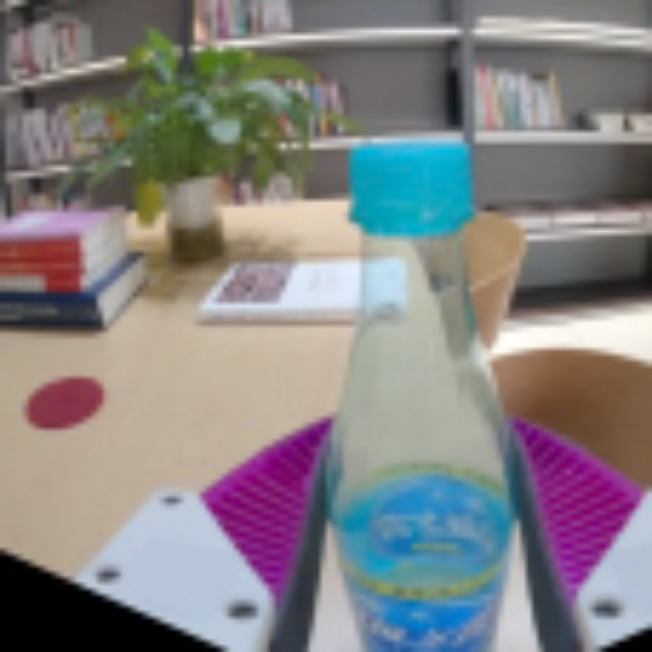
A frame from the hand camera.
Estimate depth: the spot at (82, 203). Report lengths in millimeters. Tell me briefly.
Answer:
The spot at (82, 203) is at a depth of 2217 millimetres.
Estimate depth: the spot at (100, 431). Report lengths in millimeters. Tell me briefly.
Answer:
The spot at (100, 431) is at a depth of 396 millimetres.
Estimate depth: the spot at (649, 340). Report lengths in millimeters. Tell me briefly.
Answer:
The spot at (649, 340) is at a depth of 1756 millimetres.
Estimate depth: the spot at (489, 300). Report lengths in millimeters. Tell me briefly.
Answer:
The spot at (489, 300) is at a depth of 736 millimetres.
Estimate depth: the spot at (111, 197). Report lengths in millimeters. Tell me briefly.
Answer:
The spot at (111, 197) is at a depth of 2264 millimetres.
